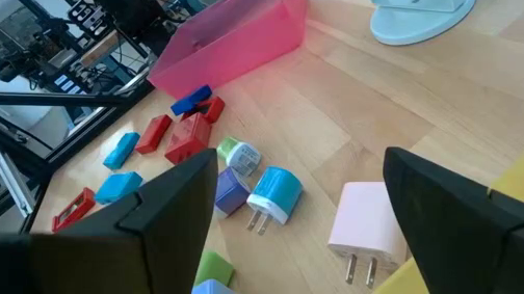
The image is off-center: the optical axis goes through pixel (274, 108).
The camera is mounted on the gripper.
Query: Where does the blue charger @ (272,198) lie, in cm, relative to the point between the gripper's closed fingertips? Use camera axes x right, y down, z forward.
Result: [-1.2, 5.0, 14.2]
